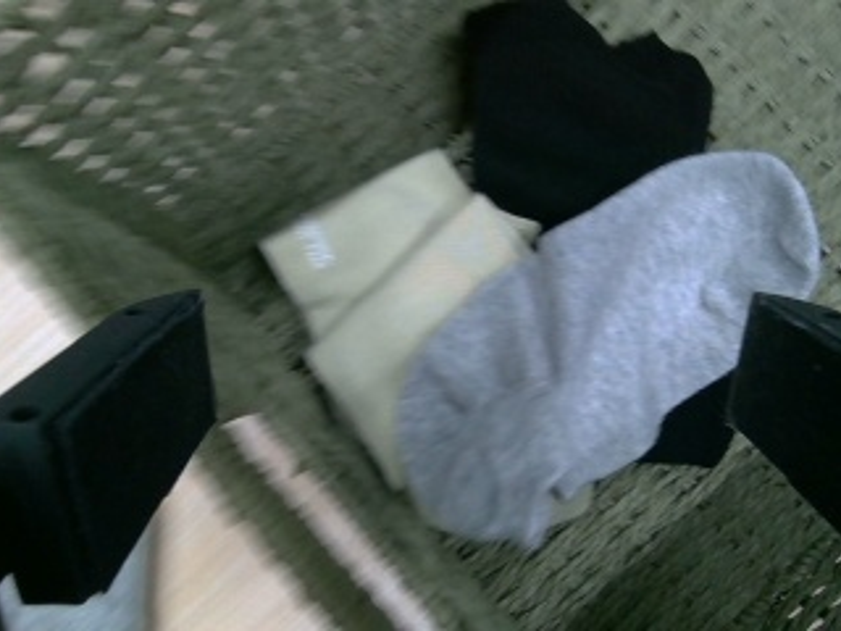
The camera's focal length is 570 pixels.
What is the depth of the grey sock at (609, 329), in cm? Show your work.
Physical span: about 14.5 cm
Edges: (415, 497), (789, 174)
Apparent span = sqrt((789 - 415)^2 + (497 - 174)^2) = 494 px
Distance from the camera = focal length * physical span / apparent span = 570 * 14.5 / 494 = 16.7 cm
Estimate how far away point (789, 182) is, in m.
0.165
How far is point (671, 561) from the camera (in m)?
0.211
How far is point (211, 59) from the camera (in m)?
0.165
